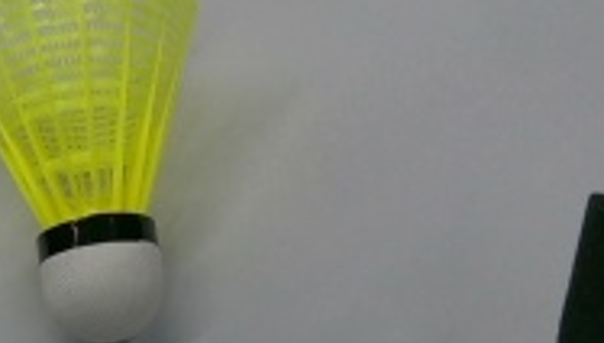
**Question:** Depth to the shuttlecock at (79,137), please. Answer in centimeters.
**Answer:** 14.2 centimeters

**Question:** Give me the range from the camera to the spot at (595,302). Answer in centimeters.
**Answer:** 8.4 centimeters

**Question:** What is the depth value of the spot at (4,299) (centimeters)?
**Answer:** 15.4 centimeters

